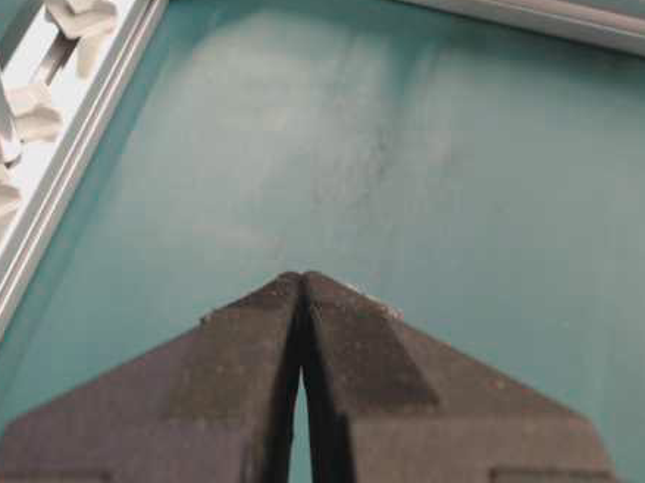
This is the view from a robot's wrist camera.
**Distance of point <235, 357> from the lens? (Unit: inches) Answer in a sentence.**
Point <235, 357> sits about 4.1 inches away.

**Tell me the distance from the viewpoint to point <407, 75>. (Unit: inches) Tell me briefly.**
About 13.8 inches.

**nearer the camera? point <526, 169> or point <44, 138>
Answer in a sentence.**
Point <44, 138> is in front.

**Tell me how far into the scene point <561, 291> sits, measured from the camera. (Unit: inches) Tell me briefly.**
Approximately 12.1 inches.

**depth from camera for point <100, 34>
(Unit: inches) Tell me briefly.**
Depth: 12.1 inches.

**I want to know how far point <632, 439> is from the camera. (Unit: inches) Tell me briefly.**
Maybe 11.0 inches.

